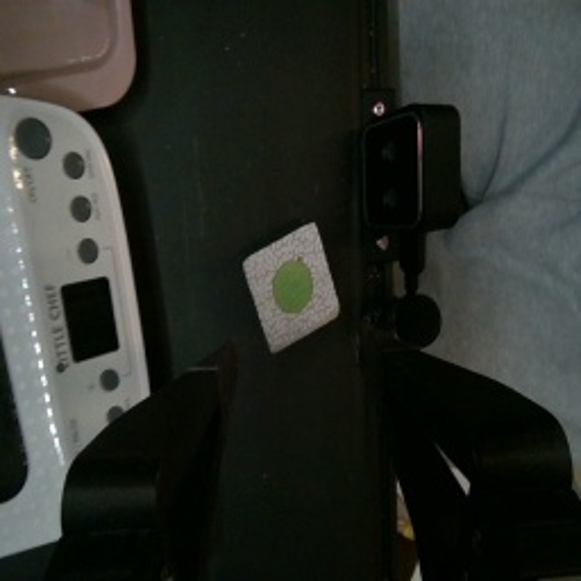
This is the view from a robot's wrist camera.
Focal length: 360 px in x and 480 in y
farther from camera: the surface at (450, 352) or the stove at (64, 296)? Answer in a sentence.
Comparing how far the surface at (450, 352) and the stove at (64, 296) are from the camera, the farther is the surface at (450, 352).
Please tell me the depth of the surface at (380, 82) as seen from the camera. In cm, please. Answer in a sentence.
Along the camera's viewing axis, the surface at (380, 82) is 21.0 cm out.
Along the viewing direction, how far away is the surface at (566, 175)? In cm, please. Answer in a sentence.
From the viewpoint of this photo, the surface at (566, 175) is 38.4 cm away.
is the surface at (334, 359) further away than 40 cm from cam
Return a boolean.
False
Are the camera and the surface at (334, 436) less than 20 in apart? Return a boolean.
True
